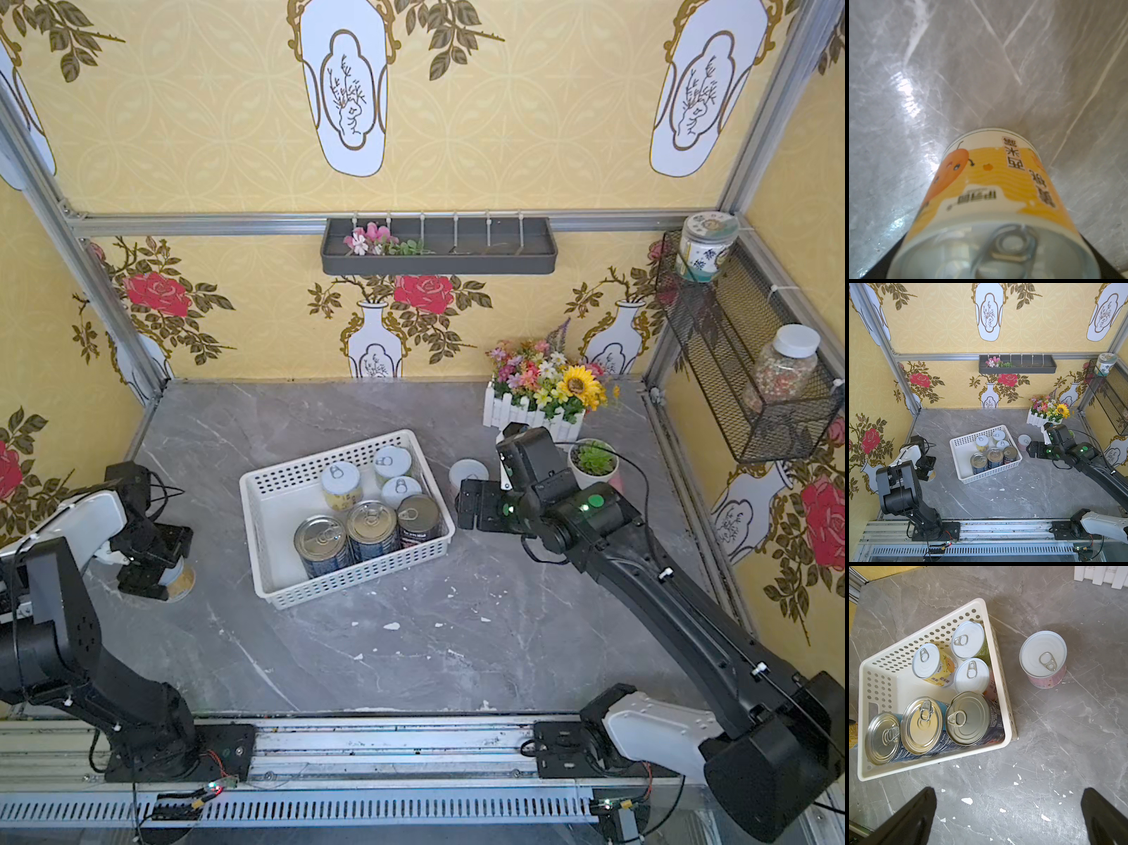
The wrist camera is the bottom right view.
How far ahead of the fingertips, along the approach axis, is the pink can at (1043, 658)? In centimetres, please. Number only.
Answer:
19.7
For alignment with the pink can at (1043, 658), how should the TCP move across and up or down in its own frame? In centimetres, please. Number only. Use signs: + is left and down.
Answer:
[-6.2, -3.8]
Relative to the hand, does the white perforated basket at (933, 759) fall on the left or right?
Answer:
left
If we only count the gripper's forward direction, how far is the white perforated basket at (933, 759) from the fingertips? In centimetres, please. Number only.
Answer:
14.0
